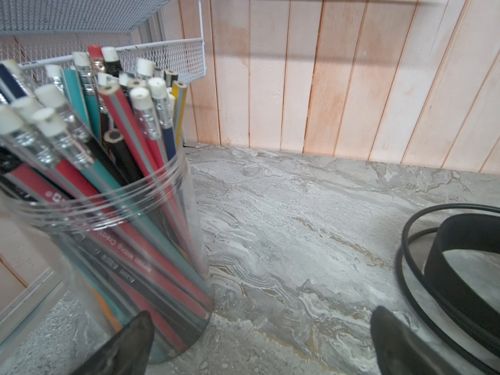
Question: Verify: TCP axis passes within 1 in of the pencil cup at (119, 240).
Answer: Nope

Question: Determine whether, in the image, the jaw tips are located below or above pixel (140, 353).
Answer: Above

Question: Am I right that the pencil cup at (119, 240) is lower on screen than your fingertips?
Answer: Nope

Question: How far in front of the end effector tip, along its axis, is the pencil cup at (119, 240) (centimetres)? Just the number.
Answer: 2.8

